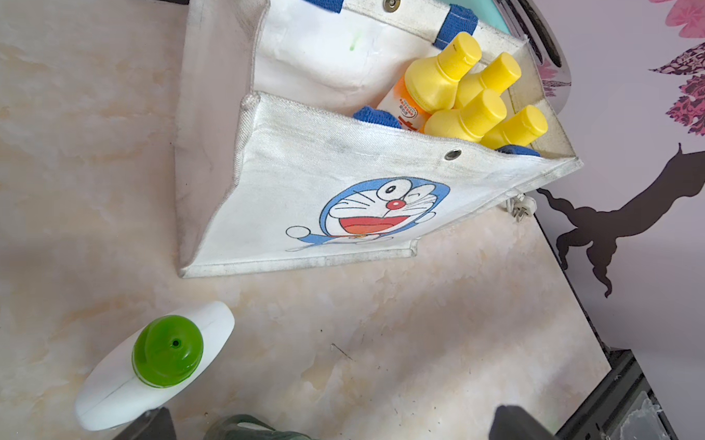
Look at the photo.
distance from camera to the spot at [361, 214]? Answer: About 31.4 centimeters.
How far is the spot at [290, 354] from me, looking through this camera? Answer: About 36.6 centimeters.
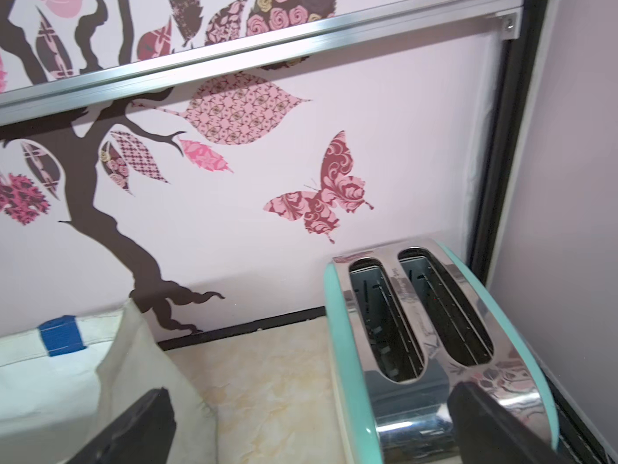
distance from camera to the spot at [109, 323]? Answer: About 31.0 centimeters.
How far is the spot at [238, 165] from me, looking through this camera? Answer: About 46.1 centimeters.
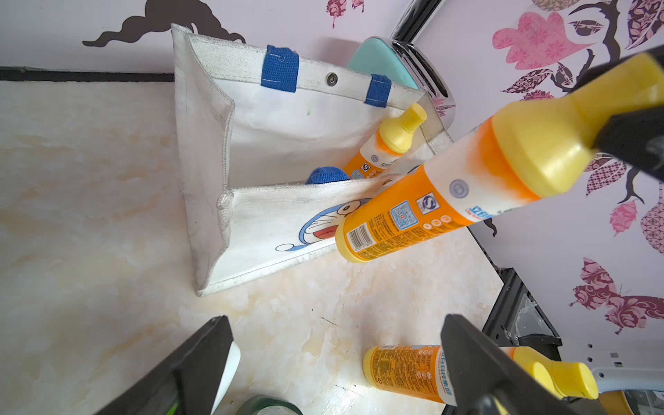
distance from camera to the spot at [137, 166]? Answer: About 33.1 centimeters.
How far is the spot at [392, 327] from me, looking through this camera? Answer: About 42.5 centimeters.
